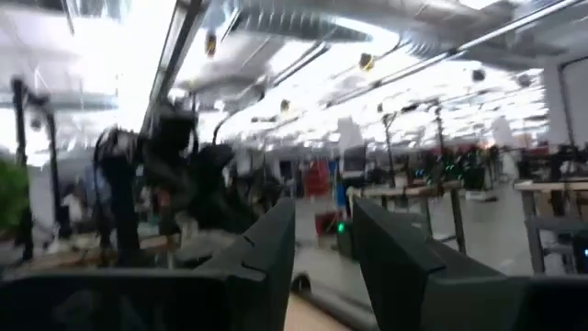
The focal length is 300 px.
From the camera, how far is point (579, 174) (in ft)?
8.106

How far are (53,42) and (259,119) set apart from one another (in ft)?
9.164

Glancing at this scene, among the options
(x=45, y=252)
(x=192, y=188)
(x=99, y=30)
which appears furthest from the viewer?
(x=99, y=30)

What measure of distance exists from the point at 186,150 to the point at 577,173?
3.282 meters

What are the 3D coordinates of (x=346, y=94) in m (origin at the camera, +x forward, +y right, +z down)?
(4.735, 0.852, -1.130)

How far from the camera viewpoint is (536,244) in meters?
2.452

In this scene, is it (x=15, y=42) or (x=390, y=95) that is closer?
(x=15, y=42)

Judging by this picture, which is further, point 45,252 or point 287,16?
point 287,16

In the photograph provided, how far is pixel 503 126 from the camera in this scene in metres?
4.076

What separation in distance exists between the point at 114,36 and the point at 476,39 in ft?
13.333

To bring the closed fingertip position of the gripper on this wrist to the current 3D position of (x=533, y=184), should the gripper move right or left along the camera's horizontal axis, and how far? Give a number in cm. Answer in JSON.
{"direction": "right", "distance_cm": 201.0}

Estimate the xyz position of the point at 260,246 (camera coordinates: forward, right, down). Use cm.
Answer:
(7.0, -0.8, 1.9)

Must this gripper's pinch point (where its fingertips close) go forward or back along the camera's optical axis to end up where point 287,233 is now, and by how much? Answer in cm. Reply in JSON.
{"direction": "back", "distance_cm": 2.6}

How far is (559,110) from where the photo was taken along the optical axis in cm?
303.1

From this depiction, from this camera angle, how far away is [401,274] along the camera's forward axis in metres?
0.068

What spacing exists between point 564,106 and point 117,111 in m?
5.133

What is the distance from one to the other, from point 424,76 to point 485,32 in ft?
3.135

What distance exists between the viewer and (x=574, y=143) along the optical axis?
2903 millimetres

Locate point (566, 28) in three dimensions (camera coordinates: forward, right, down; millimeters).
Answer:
(3379, 3143, -1564)

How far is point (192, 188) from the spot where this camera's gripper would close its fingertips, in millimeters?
353

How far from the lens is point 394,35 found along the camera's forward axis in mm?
3330

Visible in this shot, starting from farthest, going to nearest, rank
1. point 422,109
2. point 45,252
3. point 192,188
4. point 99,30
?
point 422,109, point 99,30, point 45,252, point 192,188

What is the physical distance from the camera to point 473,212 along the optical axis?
421.5cm

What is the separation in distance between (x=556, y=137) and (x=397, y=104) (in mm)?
1967

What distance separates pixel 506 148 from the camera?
4.076 m

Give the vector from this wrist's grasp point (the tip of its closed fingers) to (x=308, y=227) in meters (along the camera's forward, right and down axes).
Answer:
(4.729, 0.229, 1.003)

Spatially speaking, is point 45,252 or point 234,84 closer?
point 45,252
